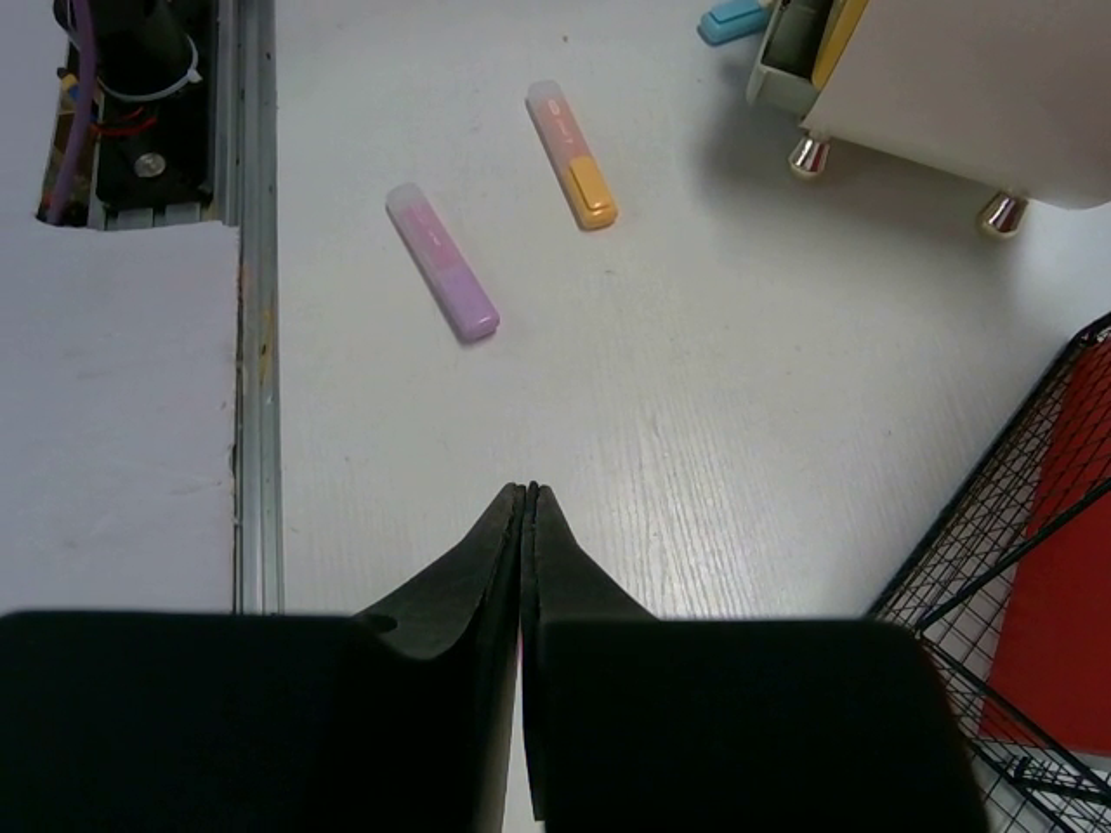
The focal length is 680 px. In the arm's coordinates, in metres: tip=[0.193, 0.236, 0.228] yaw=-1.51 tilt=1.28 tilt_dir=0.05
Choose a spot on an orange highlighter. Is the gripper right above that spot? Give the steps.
Orange highlighter: at (592, 200)
Spot straight below the gripper: (529, 620)
Offset right in the picture: about 0.034 m
Offset up in the picture: about 0.250 m
Picture right, in the arm's axes = (cos(yaw), sin(yaw)) = (cos(-1.51), sin(-1.51)) = (0.061, -0.998)
Picture up, in the arm's axes = (-sin(yaw), cos(yaw)) = (0.998, 0.061)
Move = offset right * picture right + offset up * picture up = 0.034 * (0.061, -0.998) + 0.250 * (0.998, 0.061) = (0.252, -0.019) m
New position = tip + move = (0.193, 0.236) + (0.252, -0.019) = (0.445, 0.217) m
Length of the move = sqrt(0.252^2 + (-0.019)^2) = 0.253 m
Lined up (within 0.02 m)? 0.253 >= 0.02, so no
